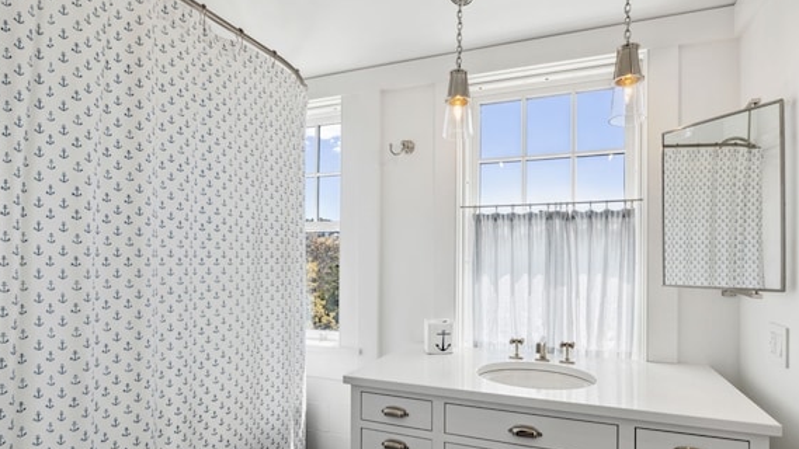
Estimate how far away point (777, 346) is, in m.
1.28
